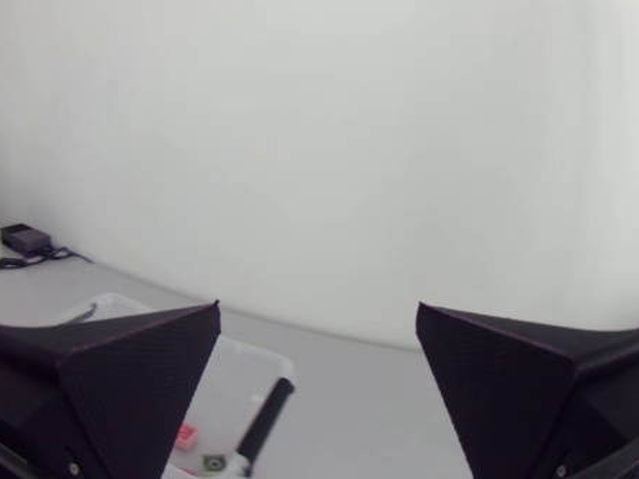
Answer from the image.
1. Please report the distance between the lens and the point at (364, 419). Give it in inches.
18.5
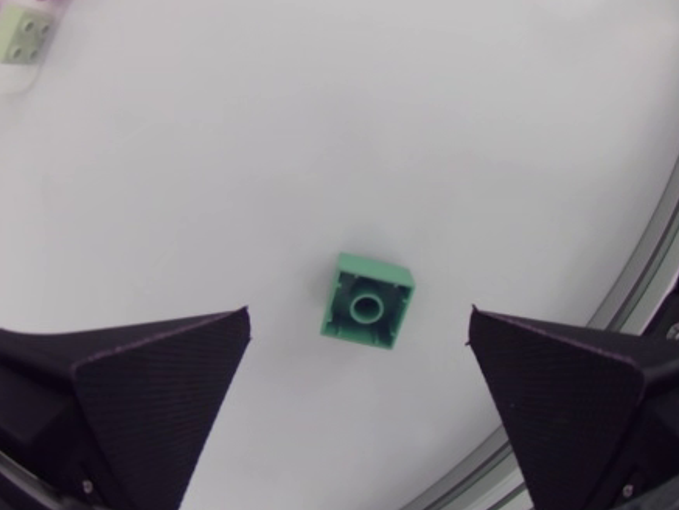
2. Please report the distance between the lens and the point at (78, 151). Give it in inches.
5.7
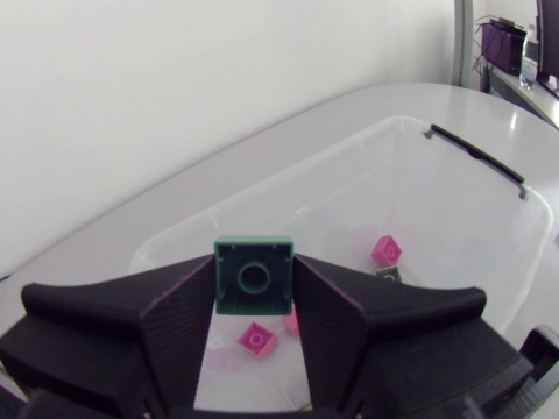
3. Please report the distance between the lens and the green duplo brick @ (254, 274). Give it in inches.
4.0
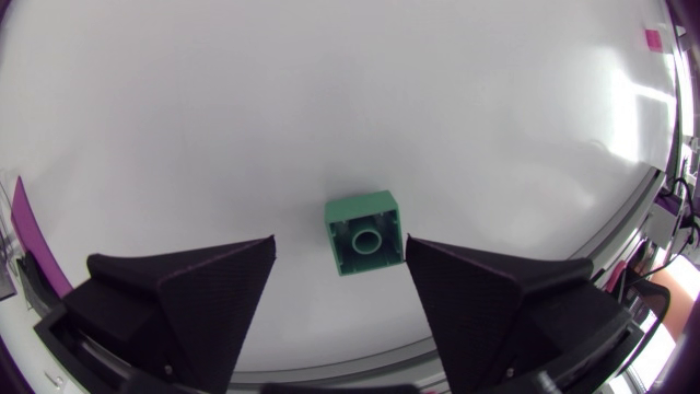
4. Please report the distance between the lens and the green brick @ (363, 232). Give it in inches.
4.4
